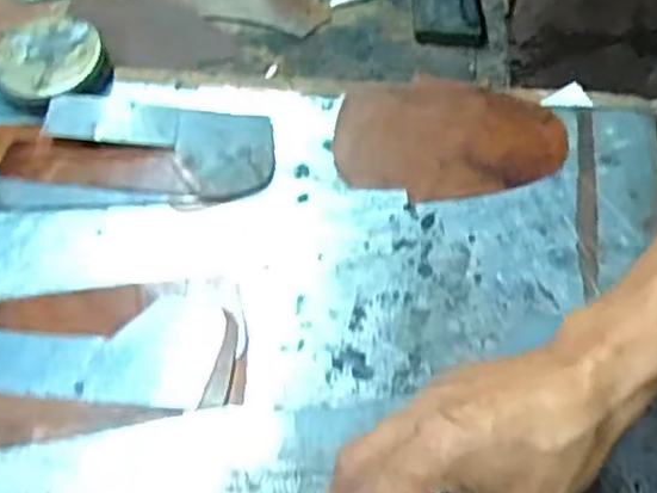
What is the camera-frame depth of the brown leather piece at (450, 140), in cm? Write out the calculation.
Edges: (332, 140), (568, 140)
Actual size parallel to the image plane ≈ 16.0 cm
Size in the image = 568 − 332 = 236 px
Focal length ≈ 790 px
Distance = focal length × actual size ÷ size in the image = 790 × 16.0 ÷ 236 = 53.6 cm
